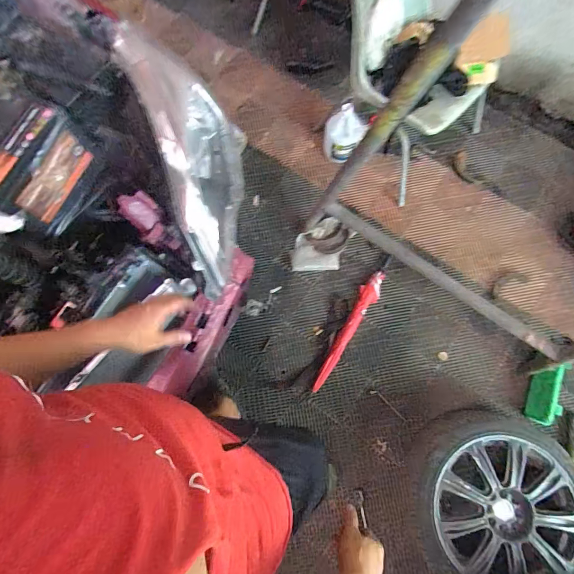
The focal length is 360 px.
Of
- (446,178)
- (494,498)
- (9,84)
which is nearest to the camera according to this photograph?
(9,84)

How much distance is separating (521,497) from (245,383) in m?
1.009

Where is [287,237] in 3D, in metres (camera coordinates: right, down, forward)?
(0.001, -0.220, 1.607)

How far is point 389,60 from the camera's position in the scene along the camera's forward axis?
1.382 meters

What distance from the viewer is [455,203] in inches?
64.48

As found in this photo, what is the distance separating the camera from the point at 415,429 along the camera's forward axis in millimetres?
1394

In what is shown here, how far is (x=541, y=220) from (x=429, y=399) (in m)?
1.003

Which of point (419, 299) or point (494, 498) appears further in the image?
point (419, 299)

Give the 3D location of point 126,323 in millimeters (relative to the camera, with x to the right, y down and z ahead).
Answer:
(-257, 59, 573)

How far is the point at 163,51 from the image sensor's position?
83.3 cm

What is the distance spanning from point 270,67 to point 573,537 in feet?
7.488

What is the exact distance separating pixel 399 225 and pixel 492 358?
2.262 feet

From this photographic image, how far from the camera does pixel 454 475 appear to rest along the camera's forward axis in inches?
47.04

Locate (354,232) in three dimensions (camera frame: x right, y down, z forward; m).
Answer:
(0.290, -0.235, 1.552)

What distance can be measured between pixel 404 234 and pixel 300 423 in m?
0.937

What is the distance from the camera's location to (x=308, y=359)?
149.4cm

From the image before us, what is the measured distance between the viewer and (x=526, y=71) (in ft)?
5.534

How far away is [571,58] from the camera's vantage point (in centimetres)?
158.5

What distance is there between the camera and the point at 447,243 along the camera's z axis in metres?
1.600

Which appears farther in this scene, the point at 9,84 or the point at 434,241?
the point at 434,241

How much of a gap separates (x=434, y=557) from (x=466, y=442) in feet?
1.258

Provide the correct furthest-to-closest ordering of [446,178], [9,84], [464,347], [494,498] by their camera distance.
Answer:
[446,178], [464,347], [494,498], [9,84]

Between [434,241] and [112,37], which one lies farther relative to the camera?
[434,241]
